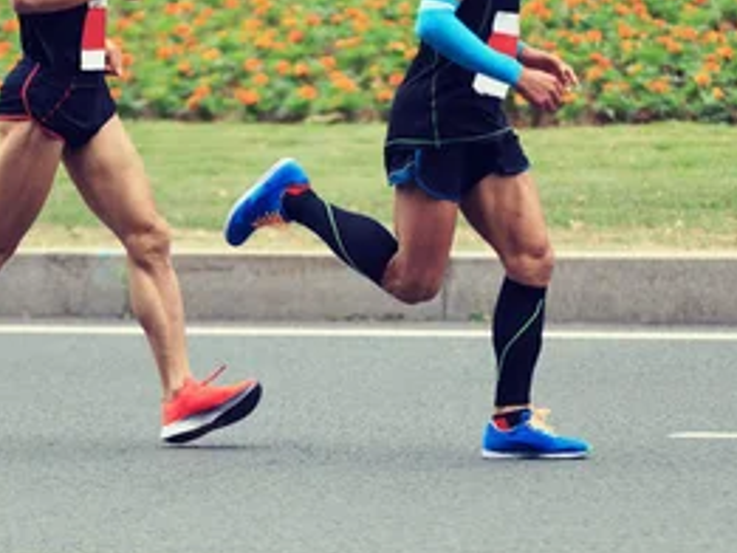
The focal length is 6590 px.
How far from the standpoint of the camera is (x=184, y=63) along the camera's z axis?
34039 millimetres

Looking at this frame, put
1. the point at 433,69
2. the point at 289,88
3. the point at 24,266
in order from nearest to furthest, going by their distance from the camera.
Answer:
the point at 433,69
the point at 24,266
the point at 289,88

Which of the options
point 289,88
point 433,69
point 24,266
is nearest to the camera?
point 433,69

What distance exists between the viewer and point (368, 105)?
3299cm

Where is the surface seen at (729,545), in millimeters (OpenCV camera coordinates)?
(770, 575, 14042)

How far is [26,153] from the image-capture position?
56.7 feet

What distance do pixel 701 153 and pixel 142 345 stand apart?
7.65m

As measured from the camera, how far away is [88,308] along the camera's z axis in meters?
24.3

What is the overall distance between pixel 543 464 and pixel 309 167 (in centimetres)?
1266

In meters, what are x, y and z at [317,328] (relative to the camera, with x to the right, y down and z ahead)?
(-0.18, 0.19, 23.50)

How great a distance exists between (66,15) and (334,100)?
1578cm

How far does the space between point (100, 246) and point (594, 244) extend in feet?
6.25

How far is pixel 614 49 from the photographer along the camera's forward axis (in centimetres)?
3353

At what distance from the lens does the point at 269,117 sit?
109 ft

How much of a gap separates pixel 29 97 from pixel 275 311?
23.2 ft

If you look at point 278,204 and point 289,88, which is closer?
point 278,204

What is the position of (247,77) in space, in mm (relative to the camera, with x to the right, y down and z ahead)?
(-625, -1024, 33886)

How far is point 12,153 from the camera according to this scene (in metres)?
17.3

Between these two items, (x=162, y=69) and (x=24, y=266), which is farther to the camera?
(x=162, y=69)

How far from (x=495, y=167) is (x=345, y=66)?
17.6m

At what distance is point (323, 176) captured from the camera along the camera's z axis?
95.1 ft

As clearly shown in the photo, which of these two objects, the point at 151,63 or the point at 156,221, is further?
the point at 151,63

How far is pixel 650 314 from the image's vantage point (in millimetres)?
23807
